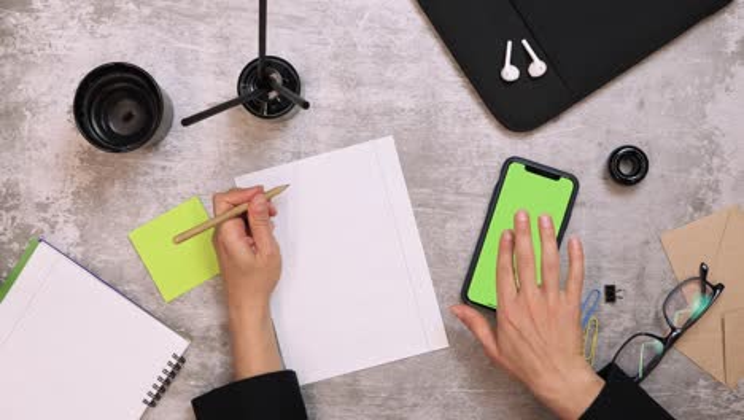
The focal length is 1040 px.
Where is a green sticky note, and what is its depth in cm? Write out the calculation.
Location: (175, 256)
Endpoints: (174, 209), (180, 295)
Apparent size = √((180 - 174)² + (295 - 209)²) = 86 px
Actual size ≈ 8.4 cm
Depth = focal length × actual size / apparent size = 1040 × 8.4 / 86 = 101.6 cm
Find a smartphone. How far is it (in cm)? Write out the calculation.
Location: (499, 218)
Endpoints: (465, 301), (550, 167)
Apparent size = √((550 - 465)² + (301 - 167)²) = 159 px
Actual size ≈ 15.3 cm
Depth = focal length × actual size / apparent size = 1040 × 15.3 / 159 = 100.1 cm
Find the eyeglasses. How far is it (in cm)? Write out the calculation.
Location: (678, 322)
Endpoints: (625, 373), (708, 269)
Apparent size = √((708 - 625)² + (373 - 269)²) = 133 px
Actual size ≈ 12.8 cm
Depth = focal length × actual size / apparent size = 1040 × 12.8 / 133 = 100.1 cm
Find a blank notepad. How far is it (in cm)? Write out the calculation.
Location: (350, 264)
Endpoints: (334, 153), (363, 366)
Apparent size = √((363 - 334)² + (366 - 153)²) = 215 px
Actual size ≈ 20.9 cm
Depth = focal length × actual size / apparent size = 1040 × 20.9 / 215 = 101.1 cm
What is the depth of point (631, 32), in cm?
99.4
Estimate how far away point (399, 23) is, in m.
1.012
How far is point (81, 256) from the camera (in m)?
1.023
